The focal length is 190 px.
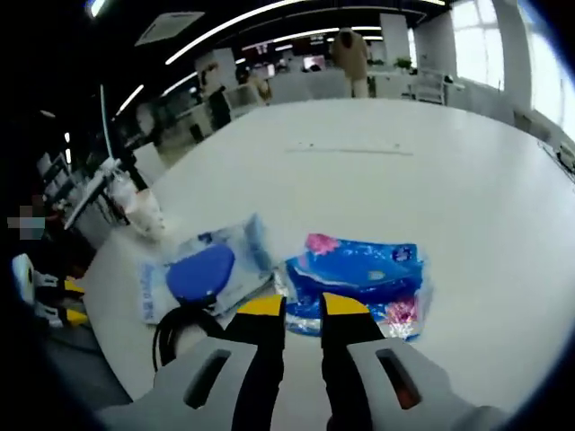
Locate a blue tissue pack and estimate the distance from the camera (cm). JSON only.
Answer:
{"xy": [359, 274], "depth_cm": 16.7}

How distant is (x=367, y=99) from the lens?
29.01 inches

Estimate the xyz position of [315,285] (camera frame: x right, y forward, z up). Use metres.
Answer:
(0.018, 0.159, -0.065)

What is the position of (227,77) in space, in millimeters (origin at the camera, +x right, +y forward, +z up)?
(-1412, 3088, 2792)

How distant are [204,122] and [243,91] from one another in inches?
82.90

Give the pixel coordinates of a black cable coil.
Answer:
(180, 337)

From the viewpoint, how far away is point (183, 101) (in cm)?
352.6

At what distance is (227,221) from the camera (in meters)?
0.284

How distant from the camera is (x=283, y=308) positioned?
8.7 cm

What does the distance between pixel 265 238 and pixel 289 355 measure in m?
0.148

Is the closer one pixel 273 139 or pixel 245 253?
pixel 245 253

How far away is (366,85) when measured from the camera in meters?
2.197

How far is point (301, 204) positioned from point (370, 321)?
217mm

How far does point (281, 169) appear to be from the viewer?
36.8 centimetres

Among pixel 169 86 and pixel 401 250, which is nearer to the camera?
pixel 401 250

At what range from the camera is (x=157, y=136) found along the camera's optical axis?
356.3cm

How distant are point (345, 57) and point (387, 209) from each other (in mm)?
2542

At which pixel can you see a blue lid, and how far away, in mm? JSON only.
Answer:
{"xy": [202, 269], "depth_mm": 209}

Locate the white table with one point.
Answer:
(467, 180)

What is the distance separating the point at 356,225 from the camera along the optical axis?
0.229 m

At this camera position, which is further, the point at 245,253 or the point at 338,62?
the point at 338,62
